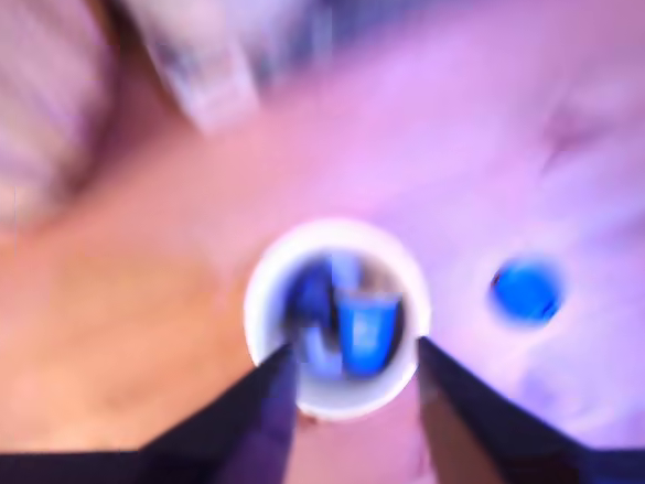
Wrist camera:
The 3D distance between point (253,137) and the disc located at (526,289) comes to 17.7 cm.
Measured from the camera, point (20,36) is 22.1 cm away.
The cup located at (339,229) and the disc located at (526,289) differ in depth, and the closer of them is the cup.
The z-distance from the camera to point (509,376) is 27.7 cm.
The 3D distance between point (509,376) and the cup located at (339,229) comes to 13.9 cm.
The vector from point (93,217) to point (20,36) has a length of 10.8 cm.
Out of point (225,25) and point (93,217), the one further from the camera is point (93,217).
